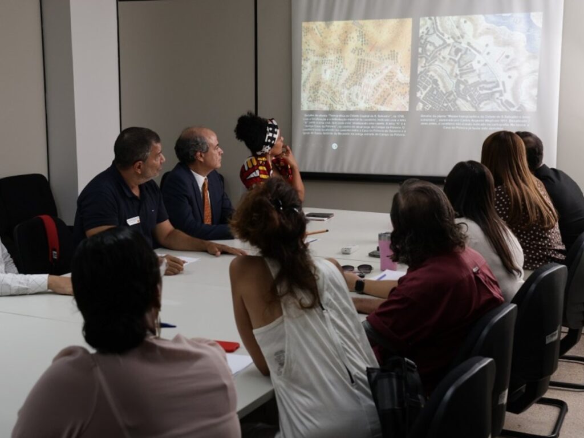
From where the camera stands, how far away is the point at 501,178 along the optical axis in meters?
3.52

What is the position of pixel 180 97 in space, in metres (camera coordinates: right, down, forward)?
(-1.05, -1.14, 6.65)

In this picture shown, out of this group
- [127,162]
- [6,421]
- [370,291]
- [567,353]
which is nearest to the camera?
[6,421]

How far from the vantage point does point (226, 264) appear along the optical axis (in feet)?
11.0

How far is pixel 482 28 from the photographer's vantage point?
565cm

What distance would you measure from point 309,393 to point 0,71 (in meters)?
4.46

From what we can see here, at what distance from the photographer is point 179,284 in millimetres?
2965

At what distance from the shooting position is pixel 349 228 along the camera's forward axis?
172 inches

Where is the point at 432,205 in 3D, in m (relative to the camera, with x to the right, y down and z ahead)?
(0.44, -0.04, 2.23)

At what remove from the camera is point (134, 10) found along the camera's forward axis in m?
6.69

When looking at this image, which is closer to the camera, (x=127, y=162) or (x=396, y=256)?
(x=396, y=256)

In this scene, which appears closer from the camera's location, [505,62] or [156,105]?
[505,62]

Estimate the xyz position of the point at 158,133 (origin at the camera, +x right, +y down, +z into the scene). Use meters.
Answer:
(-1.28, -0.82, 6.75)

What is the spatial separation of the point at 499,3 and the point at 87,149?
3.49 m

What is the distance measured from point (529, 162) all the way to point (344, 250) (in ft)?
4.08

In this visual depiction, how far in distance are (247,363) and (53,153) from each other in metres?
4.17

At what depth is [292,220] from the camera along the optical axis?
6.28ft

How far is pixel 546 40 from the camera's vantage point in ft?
18.1

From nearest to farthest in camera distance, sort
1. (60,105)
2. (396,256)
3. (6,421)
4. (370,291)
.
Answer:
(6,421) → (396,256) → (370,291) → (60,105)

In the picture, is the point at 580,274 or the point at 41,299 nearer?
the point at 41,299

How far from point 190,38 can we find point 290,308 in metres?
5.14

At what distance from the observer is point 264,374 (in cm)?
196

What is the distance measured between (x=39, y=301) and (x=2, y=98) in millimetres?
3201
